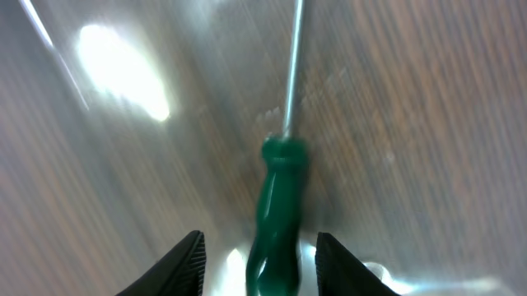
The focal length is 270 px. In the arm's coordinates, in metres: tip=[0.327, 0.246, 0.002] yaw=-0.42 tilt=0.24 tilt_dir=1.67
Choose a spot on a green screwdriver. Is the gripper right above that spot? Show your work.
Green screwdriver: pixel (272, 270)
Where the gripper would land: (261, 242)
Gap right in the image ≈ 0.004 m
Gap up in the image ≈ -0.010 m
Image right, in the arm's axes = (cos(yaw), sin(yaw)) = (cos(-0.42), sin(-0.42)) = (0.913, -0.408)
Image up, in the arm's axes = (-sin(yaw), cos(yaw)) = (0.408, 0.913)
Move = gap right * image right + gap up * image up = 0.004 * (0.913, -0.408) + (-0.010) * (0.408, 0.913) = (0.000, -0.011) m
Goal = tip + move = (0.327, 0.246) + (0.000, -0.011) = (0.327, 0.235) m
Distance to move = sqrt(0.000^2 + (-0.011)^2) = 0.011 m
Lined up (within 0.02 m)? 0.011 < 0.02, so yes
